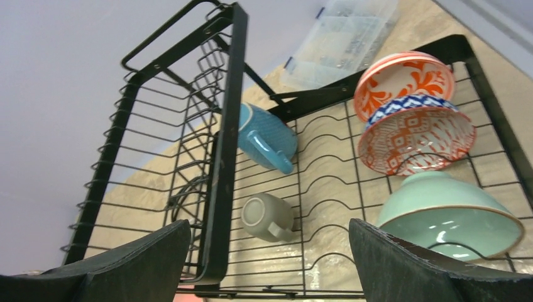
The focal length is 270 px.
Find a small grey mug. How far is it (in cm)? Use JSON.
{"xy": [267, 217], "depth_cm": 36.1}
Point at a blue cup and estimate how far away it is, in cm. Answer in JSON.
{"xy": [267, 143], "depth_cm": 39.9}
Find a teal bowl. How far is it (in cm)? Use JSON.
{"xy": [454, 218], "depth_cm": 27.4}
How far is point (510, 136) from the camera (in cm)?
26.1
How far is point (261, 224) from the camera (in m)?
0.361
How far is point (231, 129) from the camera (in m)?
0.207
